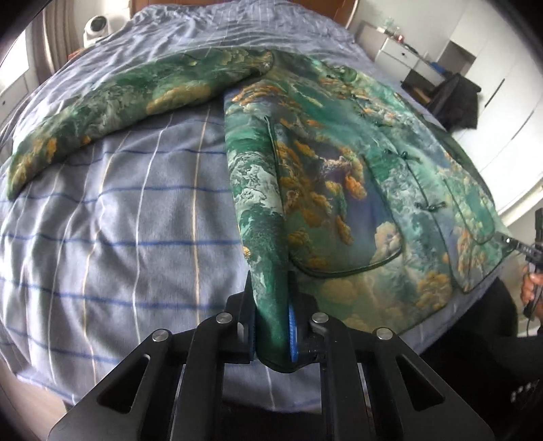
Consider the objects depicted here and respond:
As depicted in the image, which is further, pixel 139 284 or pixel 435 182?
pixel 435 182

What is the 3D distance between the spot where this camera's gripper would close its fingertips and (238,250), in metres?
0.036

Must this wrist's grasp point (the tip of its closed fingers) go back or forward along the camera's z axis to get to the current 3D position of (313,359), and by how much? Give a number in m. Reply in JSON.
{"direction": "back", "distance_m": 0.067}

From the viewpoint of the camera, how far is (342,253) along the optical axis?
0.159 metres

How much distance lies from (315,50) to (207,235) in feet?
2.814

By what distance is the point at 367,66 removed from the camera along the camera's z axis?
715 millimetres

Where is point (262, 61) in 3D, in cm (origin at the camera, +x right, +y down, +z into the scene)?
(-1.5, -28.5, 28.5)

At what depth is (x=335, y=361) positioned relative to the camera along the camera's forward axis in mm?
53

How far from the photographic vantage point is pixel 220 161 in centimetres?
19.5

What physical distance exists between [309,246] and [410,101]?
30.41 inches

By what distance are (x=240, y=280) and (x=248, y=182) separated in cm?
6.8

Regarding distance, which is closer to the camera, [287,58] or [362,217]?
[362,217]

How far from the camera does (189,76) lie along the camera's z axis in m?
0.223

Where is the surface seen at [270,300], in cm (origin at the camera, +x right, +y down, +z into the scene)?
(0.0, 3.4, 8.8)

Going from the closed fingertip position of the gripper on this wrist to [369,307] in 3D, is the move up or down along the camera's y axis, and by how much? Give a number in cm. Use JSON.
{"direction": "down", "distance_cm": 3.2}

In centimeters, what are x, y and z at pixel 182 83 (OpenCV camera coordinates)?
(-11.7, -18.5, 21.1)

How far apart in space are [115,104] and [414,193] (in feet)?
1.299

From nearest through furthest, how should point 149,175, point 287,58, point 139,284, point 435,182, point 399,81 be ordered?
1. point 139,284
2. point 149,175
3. point 435,182
4. point 287,58
5. point 399,81

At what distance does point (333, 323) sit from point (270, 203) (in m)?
0.079

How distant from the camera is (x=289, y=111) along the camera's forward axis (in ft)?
0.760

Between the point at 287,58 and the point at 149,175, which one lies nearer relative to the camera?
the point at 149,175

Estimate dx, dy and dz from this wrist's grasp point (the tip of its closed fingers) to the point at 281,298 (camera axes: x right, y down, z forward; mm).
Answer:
(5, -1, -41)

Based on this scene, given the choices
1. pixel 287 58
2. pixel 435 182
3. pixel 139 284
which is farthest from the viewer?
pixel 287 58

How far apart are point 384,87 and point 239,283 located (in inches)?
24.57

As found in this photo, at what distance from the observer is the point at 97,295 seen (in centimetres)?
11.4

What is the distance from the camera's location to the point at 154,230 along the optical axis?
0.150 m

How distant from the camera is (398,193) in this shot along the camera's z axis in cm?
20.9
